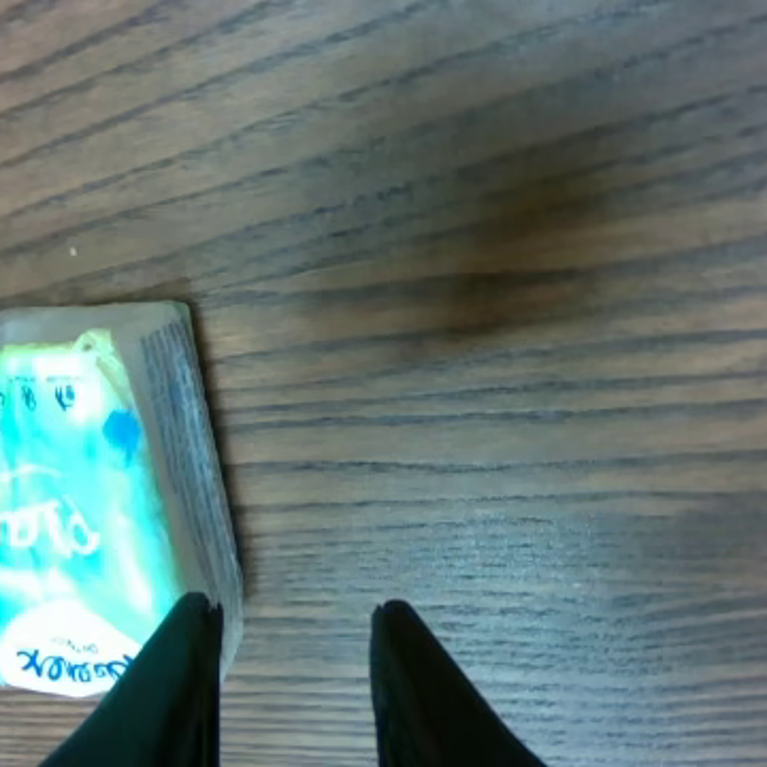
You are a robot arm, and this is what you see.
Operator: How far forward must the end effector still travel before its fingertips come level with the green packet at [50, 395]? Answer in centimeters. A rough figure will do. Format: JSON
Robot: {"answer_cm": 3}
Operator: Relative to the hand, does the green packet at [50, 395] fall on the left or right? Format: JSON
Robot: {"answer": "left"}
